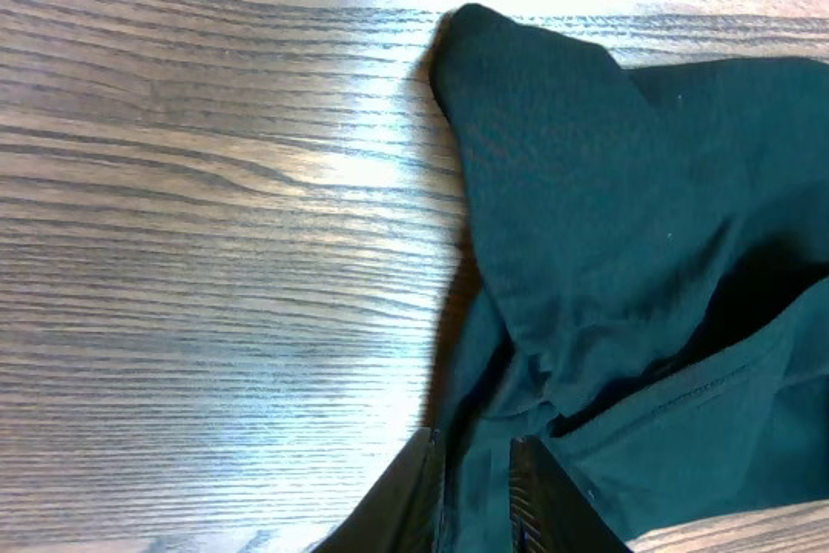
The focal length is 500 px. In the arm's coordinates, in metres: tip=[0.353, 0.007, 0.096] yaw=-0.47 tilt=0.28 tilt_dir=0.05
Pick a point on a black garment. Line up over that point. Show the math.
Black garment: at (679, 186)
Going straight down, the gripper lands at: (412, 282)
Gap right in the image ≈ 0.100 m
Gap up in the image ≈ 0.036 m
Image right, in the arm's axes = (cos(yaw), sin(yaw)) = (cos(-0.47), sin(-0.47)) = (0.892, -0.453)
Image up, in the arm's axes = (-sin(yaw), cos(yaw)) = (0.453, 0.892)
Move = gap right × image right + gap up × image up = 0.100 × (0.892, -0.453) + 0.036 × (0.453, 0.892) = (0.106, -0.013) m
Target = tip + move = (0.353, 0.007) + (0.106, -0.013) = (0.459, -0.006) m
Distance to move = √(0.106² + (-0.013)²) = 0.107 m
Lined up already (within 0.02 m)? 0.107 ≥ 0.02, so no
